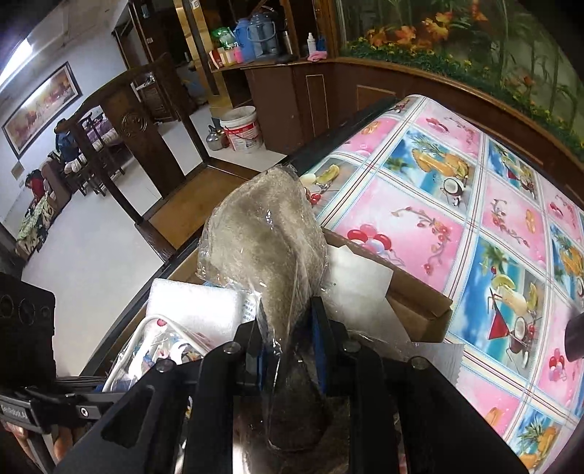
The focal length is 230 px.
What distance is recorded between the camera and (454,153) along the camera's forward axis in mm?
264

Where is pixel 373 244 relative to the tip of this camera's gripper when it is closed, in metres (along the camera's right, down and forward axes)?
(0.080, -0.039, 0.081)

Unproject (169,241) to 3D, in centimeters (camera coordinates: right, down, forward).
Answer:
(-37.4, -1.6, 63.1)

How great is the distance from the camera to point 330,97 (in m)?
1.12

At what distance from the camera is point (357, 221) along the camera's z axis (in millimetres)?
227

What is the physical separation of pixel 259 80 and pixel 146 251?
136.6cm

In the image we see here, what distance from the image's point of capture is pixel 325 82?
1.04 m

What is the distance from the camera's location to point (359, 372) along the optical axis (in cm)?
6.3

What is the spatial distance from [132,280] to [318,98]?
1635 mm

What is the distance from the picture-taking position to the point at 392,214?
0.740ft

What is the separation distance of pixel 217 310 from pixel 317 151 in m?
0.27

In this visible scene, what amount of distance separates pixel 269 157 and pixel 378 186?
1547 mm

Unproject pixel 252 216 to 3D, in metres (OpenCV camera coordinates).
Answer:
(-0.020, -0.016, 0.115)

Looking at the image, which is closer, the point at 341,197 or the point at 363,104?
the point at 341,197

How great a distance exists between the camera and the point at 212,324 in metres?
0.12

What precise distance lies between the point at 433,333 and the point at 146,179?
8.219 ft

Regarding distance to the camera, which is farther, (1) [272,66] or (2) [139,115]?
(1) [272,66]

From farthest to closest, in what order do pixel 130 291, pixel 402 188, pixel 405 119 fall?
pixel 130 291 > pixel 405 119 > pixel 402 188

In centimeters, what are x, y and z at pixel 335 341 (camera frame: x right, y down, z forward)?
(1.8, 3.8, 8.3)

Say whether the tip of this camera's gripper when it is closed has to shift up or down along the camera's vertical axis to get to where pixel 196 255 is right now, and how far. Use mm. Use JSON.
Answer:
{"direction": "up", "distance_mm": 29}

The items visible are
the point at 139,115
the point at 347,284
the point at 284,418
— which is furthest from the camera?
the point at 139,115

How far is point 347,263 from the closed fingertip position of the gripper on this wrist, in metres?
0.05

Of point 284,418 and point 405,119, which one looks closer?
point 284,418

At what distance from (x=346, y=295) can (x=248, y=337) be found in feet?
0.22

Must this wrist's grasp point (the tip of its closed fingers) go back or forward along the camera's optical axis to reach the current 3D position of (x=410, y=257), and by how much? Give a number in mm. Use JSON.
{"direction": "forward", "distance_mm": 67}

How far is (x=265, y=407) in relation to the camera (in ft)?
0.26

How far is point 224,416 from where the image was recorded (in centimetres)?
4.6
